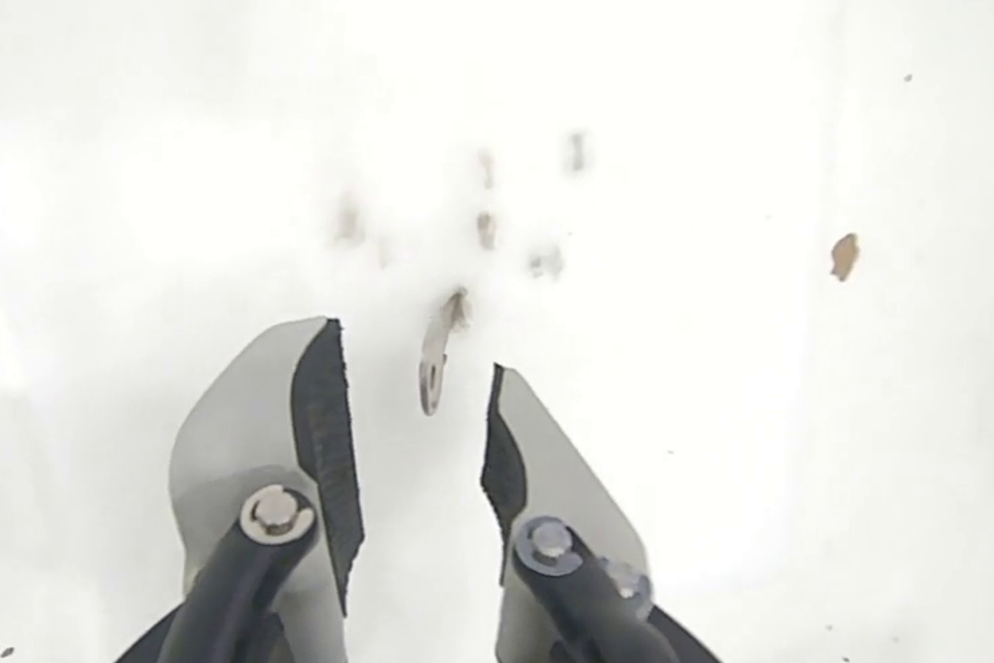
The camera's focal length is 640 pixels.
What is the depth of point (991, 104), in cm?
19.4
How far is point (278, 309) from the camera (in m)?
0.141
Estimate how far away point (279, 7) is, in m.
0.122
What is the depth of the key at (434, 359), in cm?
15.7
